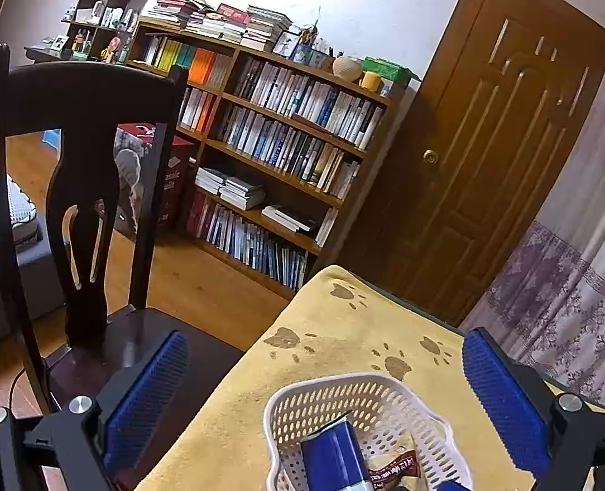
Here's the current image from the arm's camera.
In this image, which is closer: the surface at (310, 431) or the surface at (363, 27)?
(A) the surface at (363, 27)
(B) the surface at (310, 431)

B

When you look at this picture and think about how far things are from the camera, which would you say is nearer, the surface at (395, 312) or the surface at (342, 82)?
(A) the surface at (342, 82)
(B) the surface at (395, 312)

B

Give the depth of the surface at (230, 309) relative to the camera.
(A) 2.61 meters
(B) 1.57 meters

B

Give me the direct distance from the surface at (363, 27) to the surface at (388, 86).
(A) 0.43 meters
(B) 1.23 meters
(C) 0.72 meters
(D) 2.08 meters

A

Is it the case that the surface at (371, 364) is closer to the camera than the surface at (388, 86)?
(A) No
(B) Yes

B

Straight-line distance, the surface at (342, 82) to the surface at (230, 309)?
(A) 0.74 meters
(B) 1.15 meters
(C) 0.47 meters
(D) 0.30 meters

B

